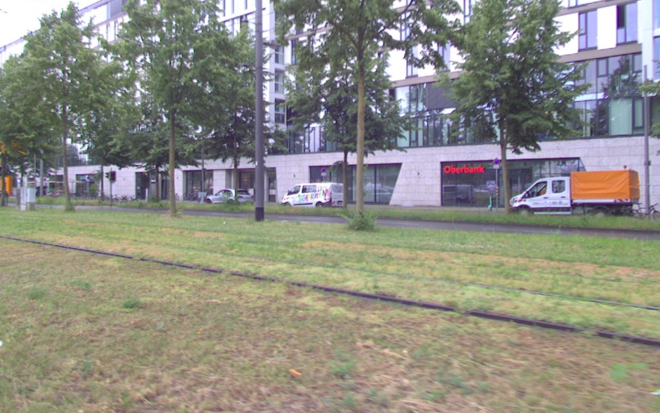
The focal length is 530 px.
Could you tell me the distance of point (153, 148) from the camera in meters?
42.4

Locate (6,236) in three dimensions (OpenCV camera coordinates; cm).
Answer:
(-924, 84, 1500)

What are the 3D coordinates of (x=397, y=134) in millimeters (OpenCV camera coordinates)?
(4006, -4195, 31576)

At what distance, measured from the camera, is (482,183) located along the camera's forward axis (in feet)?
144

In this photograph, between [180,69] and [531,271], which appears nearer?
[531,271]

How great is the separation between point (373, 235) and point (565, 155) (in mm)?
25531

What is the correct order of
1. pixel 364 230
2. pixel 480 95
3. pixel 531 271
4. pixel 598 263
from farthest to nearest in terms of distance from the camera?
pixel 480 95 → pixel 364 230 → pixel 598 263 → pixel 531 271

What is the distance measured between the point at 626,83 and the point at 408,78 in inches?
615

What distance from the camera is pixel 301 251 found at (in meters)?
10.9

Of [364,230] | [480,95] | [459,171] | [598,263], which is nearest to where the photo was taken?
[598,263]

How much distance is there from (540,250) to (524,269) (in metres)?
2.93

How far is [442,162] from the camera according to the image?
42126 millimetres

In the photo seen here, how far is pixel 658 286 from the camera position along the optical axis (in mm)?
7061

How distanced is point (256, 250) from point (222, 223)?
9.92 m

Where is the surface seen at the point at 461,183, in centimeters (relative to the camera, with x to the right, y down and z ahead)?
(1101, -192, 4507)

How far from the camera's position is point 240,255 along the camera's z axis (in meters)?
10.7

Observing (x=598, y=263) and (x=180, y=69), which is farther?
(x=180, y=69)

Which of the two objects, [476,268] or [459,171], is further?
[459,171]

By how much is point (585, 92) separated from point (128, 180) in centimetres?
6273

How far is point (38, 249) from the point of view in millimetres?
12042

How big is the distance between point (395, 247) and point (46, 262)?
7.19 m

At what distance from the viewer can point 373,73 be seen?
99.7ft

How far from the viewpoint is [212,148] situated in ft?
127
